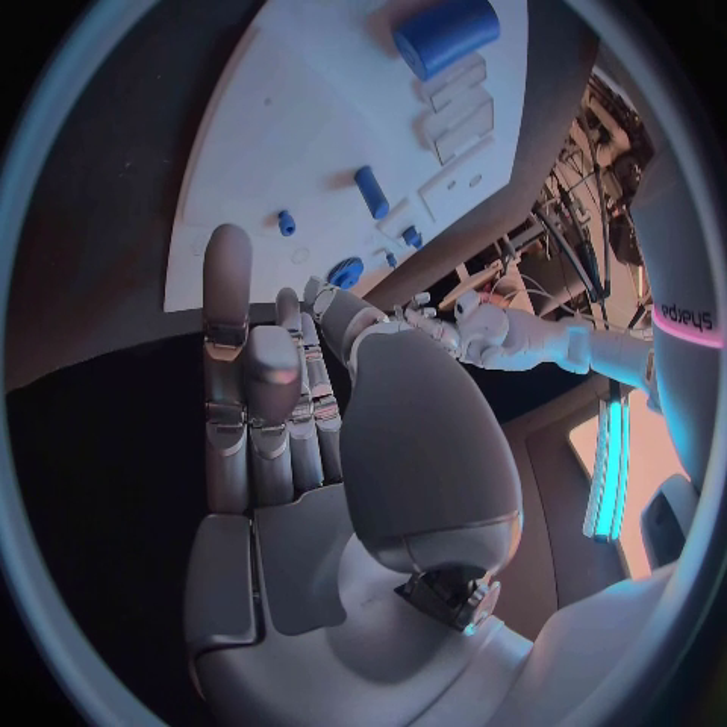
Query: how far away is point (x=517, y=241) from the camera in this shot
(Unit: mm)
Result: 989 millimeters
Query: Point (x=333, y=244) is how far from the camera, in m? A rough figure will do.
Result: 0.24 meters
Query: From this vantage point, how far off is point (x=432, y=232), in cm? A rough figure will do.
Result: 33 centimeters
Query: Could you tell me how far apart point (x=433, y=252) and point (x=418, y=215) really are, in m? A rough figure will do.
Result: 0.21 meters
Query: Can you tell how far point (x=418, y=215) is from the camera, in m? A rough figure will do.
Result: 0.26 meters
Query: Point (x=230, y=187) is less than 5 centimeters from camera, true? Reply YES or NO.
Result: NO
